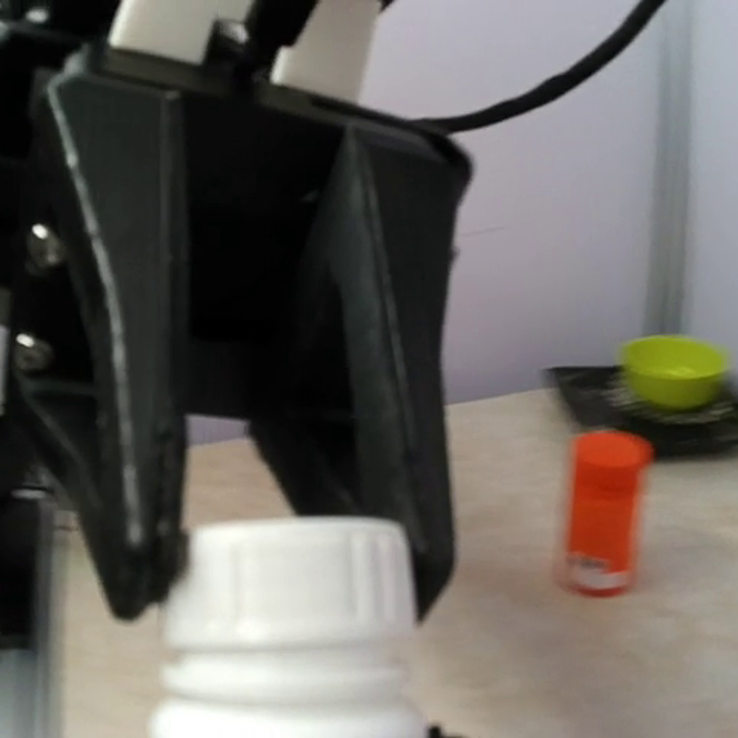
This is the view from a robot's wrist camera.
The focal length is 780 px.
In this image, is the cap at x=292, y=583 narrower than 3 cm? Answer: Yep.
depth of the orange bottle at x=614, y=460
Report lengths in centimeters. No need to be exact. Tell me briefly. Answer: That's 49 cm.
